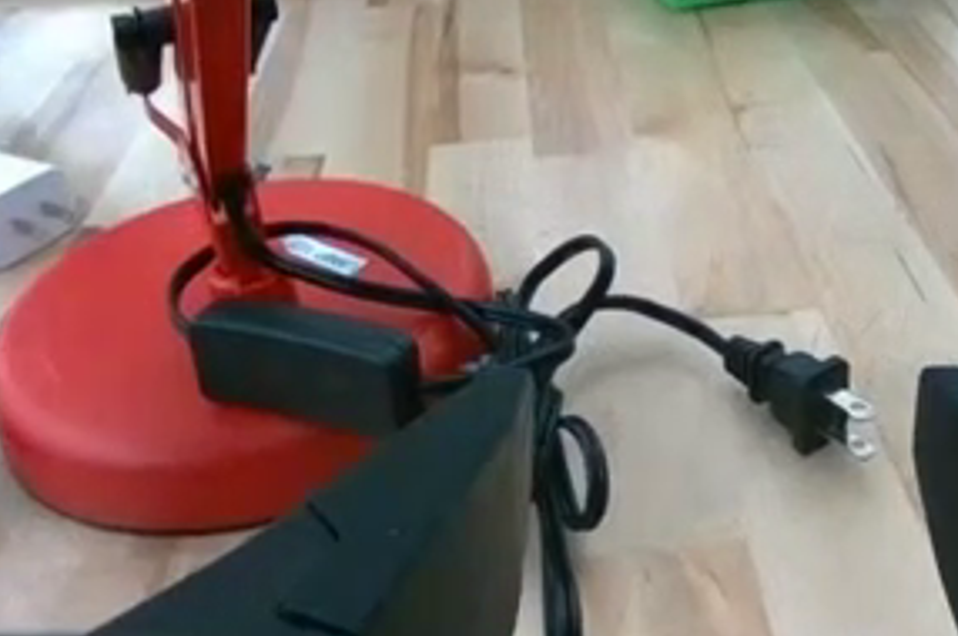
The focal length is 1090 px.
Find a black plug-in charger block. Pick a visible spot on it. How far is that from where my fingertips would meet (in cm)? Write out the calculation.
Where the fingertips would meet: at (737, 407), depth ≈ 11.0 cm
Black plug-in charger block: at (309, 363), depth ≈ 26.0 cm
Ahead = object depth − fingertip depth = 26.0 − 11.0 = 15.0 cm
Right of the fingertips ≈ -8.8 cm
Down from the fingertips ≈ 1.6 cm
Distance = √(ahead² + right² + down²) = √(15.0² + (-8.8)² + 1.6²) = 17.5 cm
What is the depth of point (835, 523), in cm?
27.1
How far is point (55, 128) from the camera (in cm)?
48.9
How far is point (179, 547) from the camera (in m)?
0.272
